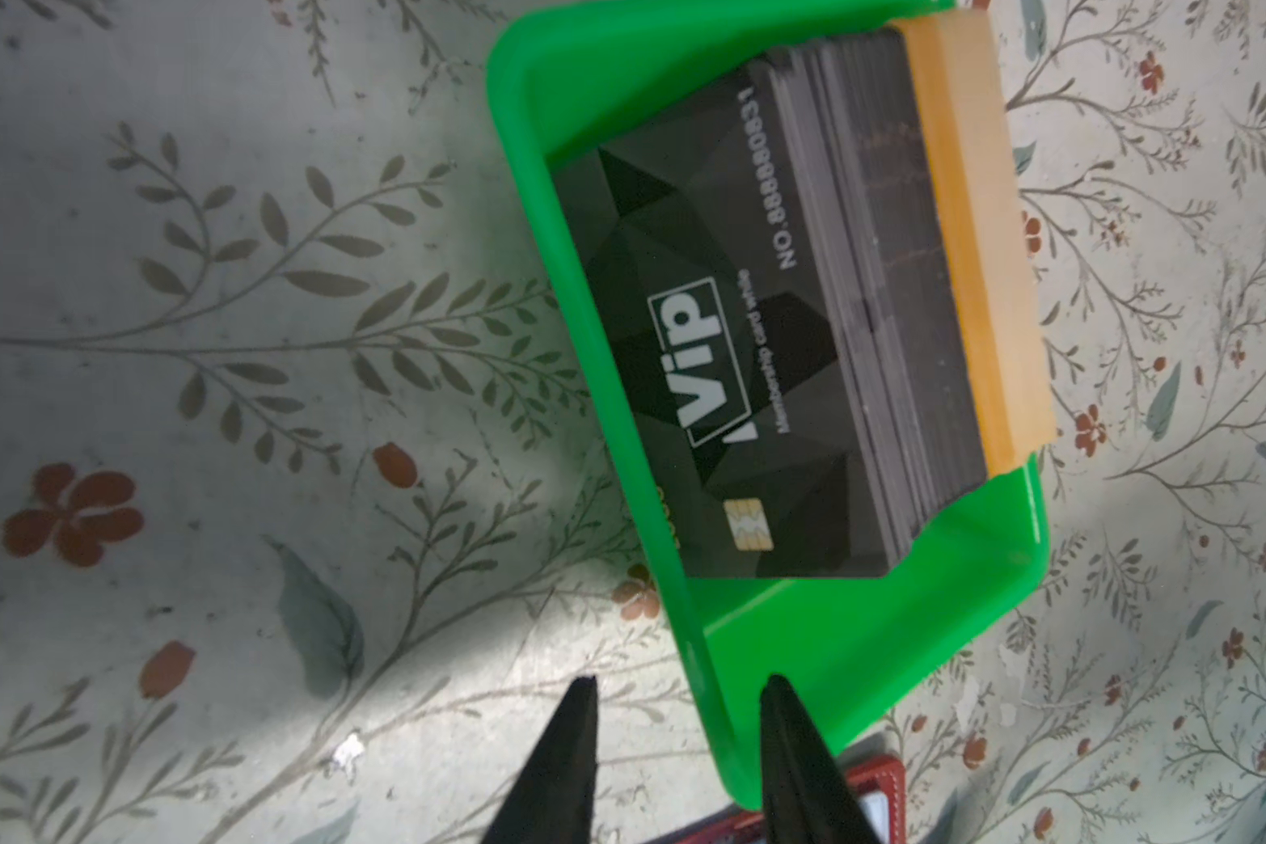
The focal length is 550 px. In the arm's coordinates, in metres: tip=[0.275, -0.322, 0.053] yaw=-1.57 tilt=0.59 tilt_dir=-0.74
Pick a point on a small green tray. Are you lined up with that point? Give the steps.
Small green tray: at (587, 66)
Spot straight below the gripper: (603, 621)
Gap right in the picture ≈ -0.014 m
Gap up in the picture ≈ 0.099 m
Picture right, in the arm's axes = (cos(yaw), sin(yaw)) = (cos(-1.57), sin(-1.57)) = (0.001, -1.000)
Picture up, in the arm's axes = (-sin(yaw), cos(yaw)) = (1.000, 0.001)
Move = gap right × picture right + gap up × picture up = -0.014 × (0.001, -1.000) + 0.099 × (1.000, 0.001) = (0.099, 0.014) m
New position = tip + move = (0.275, -0.322) + (0.099, 0.014) = (0.374, -0.308) m
Distance to move = √(0.099² + 0.014²) = 0.100 m
Lined up (within 0.02 m)? 0.100 ≥ 0.02, so no
